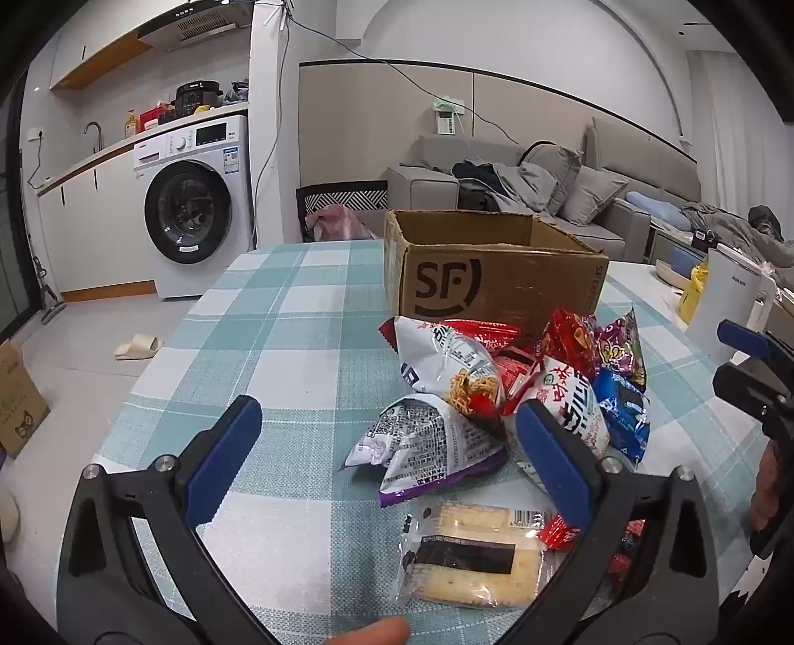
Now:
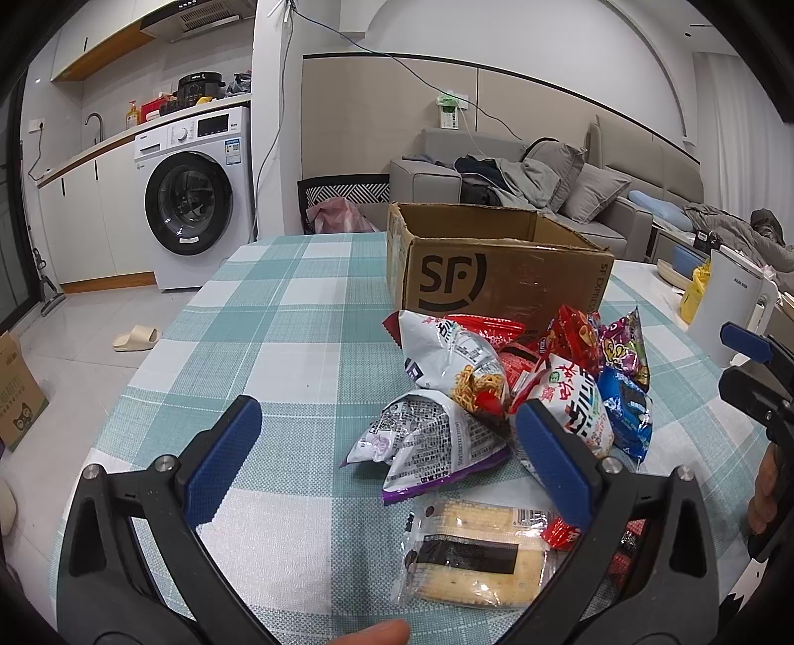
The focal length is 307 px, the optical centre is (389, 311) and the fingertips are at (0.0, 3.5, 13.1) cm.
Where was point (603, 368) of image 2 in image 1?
[599, 369]
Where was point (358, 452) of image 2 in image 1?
[356, 456]
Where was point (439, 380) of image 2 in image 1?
[434, 384]
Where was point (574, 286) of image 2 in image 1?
[570, 289]
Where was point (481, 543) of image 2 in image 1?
[478, 543]
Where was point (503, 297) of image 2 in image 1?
[498, 302]
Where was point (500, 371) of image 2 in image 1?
[494, 375]
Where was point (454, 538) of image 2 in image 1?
[451, 539]
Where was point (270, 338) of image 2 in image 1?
[270, 346]
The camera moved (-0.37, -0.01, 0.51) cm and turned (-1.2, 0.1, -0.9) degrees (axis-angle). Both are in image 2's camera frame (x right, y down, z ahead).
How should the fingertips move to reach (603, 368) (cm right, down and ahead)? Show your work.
Match in image 1: (599, 369)
Lens distortion: too large to triangulate
Depth ≈ 23.9 cm
Right of the camera ≈ 20.7 cm
Down from the camera ≈ 5.5 cm
From the fingertips = (right, down, depth) - fingertips = (20.7, 5.5, 23.9) - (0.0, 3.5, 13.1) = (20.7, 2.0, 10.8) cm
If I closed now, would that point be between the fingertips? no
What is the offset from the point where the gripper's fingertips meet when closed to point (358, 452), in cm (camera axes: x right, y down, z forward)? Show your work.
Match in image 1: (356, 456)
Lens distortion: small
With the camera's turn undone = (356, 456) rotated by (1.2, -0.1, 0.9) degrees = (354, 448)
Shift in x = 354 - 358 = -4 px, too small to triangulate
Depth ≈ 18.9 cm
Right of the camera ≈ -2.0 cm
Down from the camera ≈ 9.5 cm
From the fingertips = (right, down, depth) - fingertips = (-2.0, 9.5, 18.9) - (0.0, 3.5, 13.1) = (-2.0, 6.0, 5.8) cm
If I closed now, would that point be between the fingertips? no
